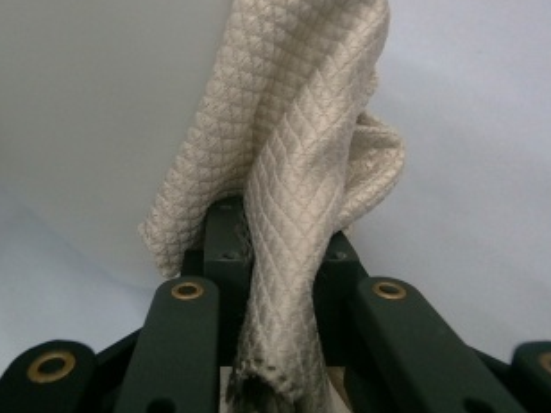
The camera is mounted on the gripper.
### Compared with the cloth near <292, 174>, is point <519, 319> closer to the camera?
No

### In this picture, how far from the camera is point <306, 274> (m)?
0.077 m

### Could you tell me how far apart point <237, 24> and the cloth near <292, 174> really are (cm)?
3.2 cm

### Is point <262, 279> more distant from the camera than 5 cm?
Yes

